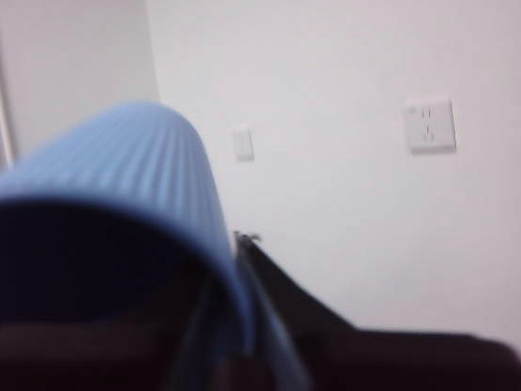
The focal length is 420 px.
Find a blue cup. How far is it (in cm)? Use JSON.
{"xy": [127, 171], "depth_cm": 10.4}
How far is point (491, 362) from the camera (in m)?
0.055
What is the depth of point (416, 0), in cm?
73.4
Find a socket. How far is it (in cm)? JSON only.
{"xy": [431, 125], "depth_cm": 74.8}
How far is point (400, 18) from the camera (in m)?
0.758
